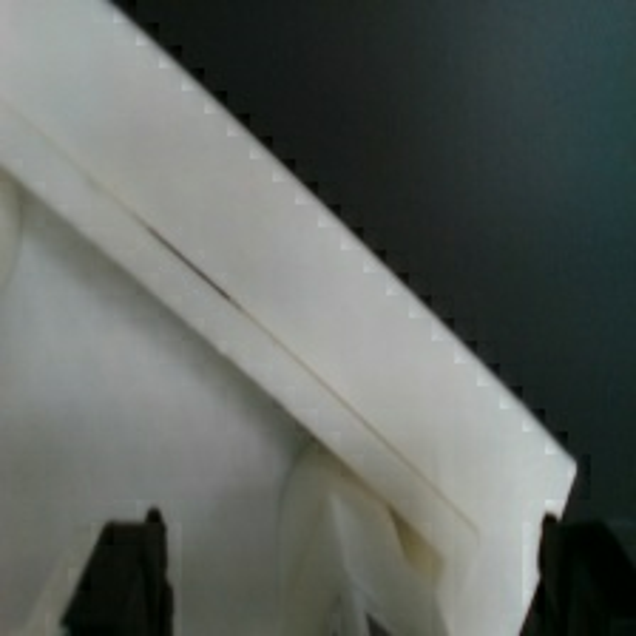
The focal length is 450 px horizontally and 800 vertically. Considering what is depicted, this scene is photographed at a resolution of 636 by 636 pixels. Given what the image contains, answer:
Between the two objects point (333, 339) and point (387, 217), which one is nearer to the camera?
point (333, 339)

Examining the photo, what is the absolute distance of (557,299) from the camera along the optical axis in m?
0.142

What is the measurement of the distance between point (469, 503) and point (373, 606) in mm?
39

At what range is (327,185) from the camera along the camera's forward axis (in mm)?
128

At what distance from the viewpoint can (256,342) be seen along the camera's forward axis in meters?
0.101

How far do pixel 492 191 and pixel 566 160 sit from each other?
2.4 cm

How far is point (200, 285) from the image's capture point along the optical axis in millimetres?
98

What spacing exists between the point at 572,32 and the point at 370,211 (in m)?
0.066

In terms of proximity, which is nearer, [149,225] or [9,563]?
[149,225]

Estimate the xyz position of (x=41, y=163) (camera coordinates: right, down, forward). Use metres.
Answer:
(-0.057, -0.017, 0.091)

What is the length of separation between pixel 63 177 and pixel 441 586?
10.2 cm

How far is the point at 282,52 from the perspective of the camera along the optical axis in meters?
0.122

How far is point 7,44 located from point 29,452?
0.065 meters

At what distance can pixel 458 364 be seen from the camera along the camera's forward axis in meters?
0.108

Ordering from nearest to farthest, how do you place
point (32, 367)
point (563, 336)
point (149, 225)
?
point (149, 225) < point (32, 367) < point (563, 336)

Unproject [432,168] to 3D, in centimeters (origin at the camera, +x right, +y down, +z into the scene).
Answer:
(3.2, -2.4, 13.2)

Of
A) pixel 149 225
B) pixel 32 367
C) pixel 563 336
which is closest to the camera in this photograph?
pixel 149 225

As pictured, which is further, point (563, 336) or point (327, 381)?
point (563, 336)

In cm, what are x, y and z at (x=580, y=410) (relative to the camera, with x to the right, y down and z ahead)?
(8.5, 1.8, 14.8)

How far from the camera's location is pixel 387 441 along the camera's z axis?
108 millimetres

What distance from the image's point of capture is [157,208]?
0.311 feet

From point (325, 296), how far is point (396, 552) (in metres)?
0.038

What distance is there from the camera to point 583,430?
0.487 feet
